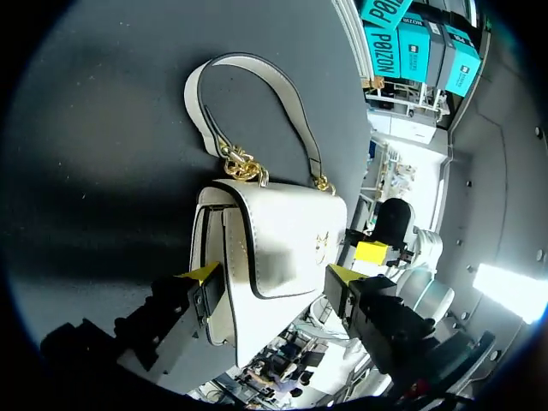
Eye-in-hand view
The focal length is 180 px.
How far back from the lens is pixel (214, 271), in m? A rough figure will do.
That's 0.09m.
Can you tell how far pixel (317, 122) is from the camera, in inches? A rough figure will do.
Approximately 8in.
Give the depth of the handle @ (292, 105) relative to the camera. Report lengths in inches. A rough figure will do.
6in, roughly.
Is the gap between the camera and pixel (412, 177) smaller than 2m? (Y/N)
N
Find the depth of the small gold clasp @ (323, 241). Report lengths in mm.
Around 175mm.
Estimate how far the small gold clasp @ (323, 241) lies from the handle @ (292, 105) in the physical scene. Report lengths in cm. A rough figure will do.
It's about 13cm.
